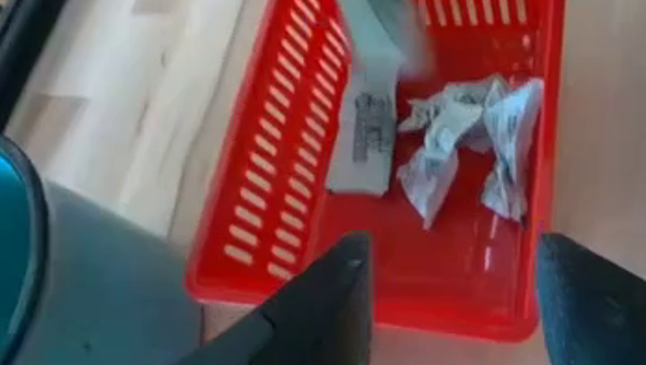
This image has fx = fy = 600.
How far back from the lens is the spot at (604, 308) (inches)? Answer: roughly 2.9 in
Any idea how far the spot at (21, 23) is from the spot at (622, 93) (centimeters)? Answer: roughly 33.0 cm
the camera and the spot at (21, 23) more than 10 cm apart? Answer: yep
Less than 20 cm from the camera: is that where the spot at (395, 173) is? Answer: nope
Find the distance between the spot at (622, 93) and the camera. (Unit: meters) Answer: roughly 0.224 m
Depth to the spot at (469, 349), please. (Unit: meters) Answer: roughly 0.212 m
